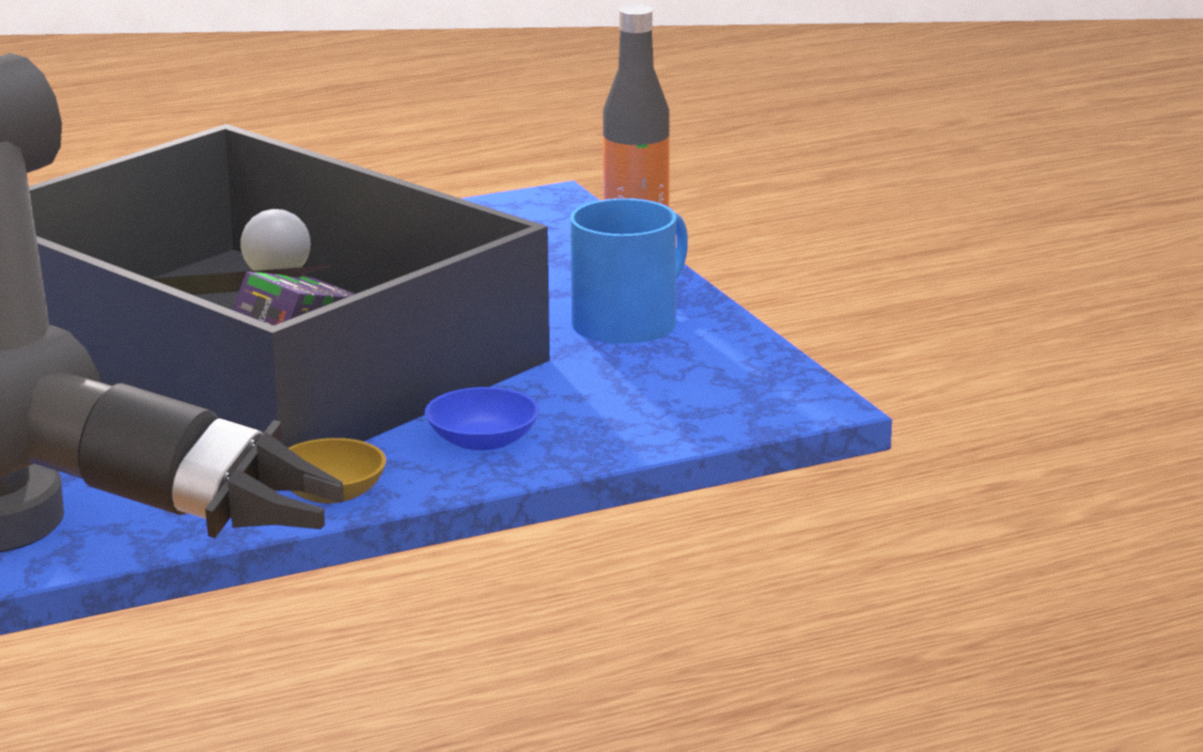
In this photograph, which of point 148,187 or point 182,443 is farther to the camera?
point 148,187

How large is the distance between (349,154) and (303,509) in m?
2.988

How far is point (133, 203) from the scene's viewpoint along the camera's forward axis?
8.074ft

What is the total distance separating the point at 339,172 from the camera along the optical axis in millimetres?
2428

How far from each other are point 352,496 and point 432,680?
3.395 ft

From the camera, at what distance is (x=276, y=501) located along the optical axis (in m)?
1.762

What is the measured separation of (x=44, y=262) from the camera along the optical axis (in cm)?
225.7

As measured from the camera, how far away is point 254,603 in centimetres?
324.3

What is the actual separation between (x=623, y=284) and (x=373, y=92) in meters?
2.741

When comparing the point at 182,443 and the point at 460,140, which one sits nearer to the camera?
the point at 182,443

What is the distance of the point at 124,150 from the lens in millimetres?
4729

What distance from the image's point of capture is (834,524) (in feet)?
11.218

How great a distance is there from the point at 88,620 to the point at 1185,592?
4.172ft

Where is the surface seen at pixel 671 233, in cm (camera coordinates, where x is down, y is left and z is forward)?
(-12.0, -5.9, 235.0)

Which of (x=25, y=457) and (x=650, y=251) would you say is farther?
(x=650, y=251)

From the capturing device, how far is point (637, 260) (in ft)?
7.658

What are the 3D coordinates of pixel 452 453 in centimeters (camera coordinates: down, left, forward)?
(6.0, 11.6, 216.5)
